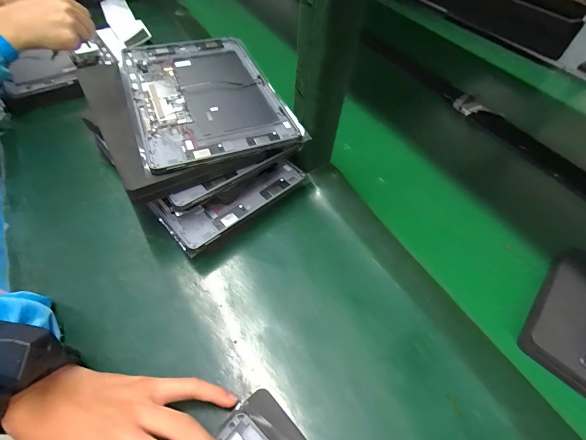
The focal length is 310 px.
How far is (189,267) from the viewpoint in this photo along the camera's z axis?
338mm

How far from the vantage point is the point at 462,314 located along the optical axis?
0.328m

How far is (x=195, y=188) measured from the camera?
0.332 metres

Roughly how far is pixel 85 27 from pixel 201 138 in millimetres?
365

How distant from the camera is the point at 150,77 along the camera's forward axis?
402mm

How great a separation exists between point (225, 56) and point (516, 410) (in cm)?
53.2

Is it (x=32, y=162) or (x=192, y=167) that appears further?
(x=32, y=162)

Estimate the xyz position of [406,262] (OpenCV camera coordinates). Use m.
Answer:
(0.131, 0.049, 0.357)

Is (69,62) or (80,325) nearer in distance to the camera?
(80,325)

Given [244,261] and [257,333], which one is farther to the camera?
[244,261]

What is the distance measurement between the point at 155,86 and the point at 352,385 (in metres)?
0.406

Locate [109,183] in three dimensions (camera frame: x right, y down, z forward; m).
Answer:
(-0.237, -0.047, 0.399)

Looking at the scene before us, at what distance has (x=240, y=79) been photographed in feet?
1.362

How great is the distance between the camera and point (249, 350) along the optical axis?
29.1cm

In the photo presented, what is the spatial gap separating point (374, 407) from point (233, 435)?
0.122m

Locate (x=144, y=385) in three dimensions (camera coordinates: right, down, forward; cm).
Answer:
(-11.3, 12.6, 23.6)

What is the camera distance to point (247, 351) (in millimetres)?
291

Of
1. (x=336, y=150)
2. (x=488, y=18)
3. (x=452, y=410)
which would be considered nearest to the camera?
(x=452, y=410)

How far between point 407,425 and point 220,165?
29.9 centimetres

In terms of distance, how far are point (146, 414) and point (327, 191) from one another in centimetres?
29.3

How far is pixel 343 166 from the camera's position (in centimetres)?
49.3

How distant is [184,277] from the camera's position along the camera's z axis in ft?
1.091

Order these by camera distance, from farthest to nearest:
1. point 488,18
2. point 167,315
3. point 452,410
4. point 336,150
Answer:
point 488,18
point 336,150
point 167,315
point 452,410
